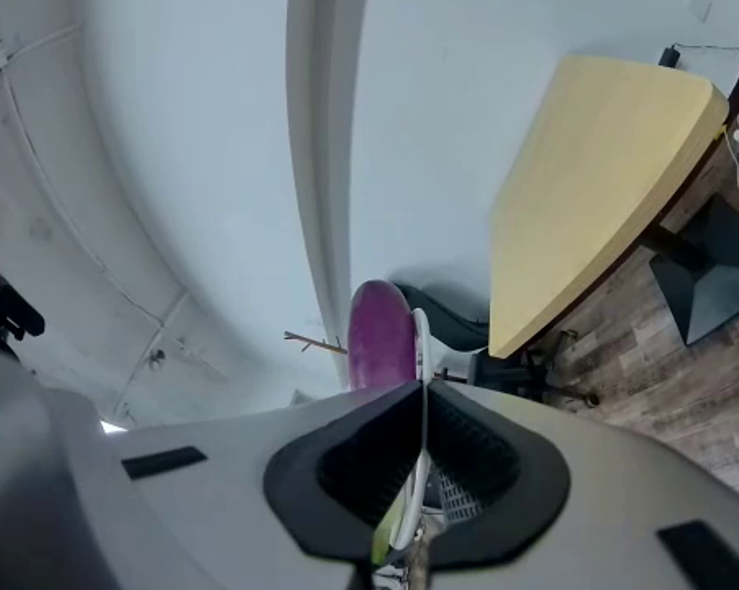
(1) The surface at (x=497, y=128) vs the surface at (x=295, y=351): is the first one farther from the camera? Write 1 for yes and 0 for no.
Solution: 0
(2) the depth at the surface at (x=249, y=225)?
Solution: About 122.3 cm
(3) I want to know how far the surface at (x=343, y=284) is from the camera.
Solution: About 164.5 cm
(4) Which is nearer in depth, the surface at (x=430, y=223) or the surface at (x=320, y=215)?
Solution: The surface at (x=430, y=223)
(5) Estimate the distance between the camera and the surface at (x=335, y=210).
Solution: About 114.5 cm
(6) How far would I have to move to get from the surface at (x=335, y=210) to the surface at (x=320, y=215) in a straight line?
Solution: About 9.3 cm
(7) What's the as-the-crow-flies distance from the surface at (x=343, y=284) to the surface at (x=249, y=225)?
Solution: About 67.4 cm
